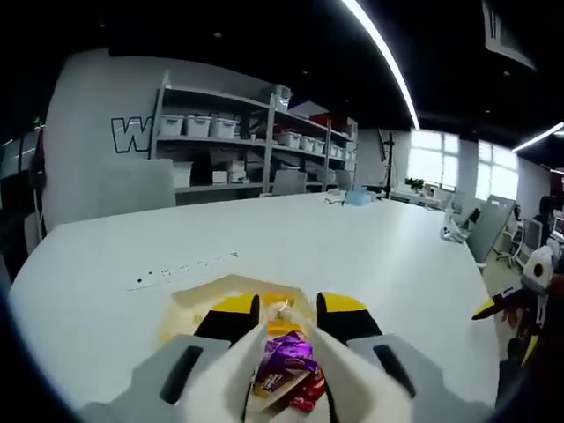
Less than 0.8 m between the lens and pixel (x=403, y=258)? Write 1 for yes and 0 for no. 1
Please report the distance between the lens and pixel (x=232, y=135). approximately 2.04 m
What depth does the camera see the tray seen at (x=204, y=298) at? approximately 0.24 m
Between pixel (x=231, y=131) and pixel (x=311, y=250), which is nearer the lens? pixel (x=311, y=250)
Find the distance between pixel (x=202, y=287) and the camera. approximately 0.24 m
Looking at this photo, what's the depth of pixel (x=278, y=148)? approximately 2.51 m
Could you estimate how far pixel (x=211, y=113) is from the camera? approximately 2.22 m
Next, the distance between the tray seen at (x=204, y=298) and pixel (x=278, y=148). approximately 2.49 m
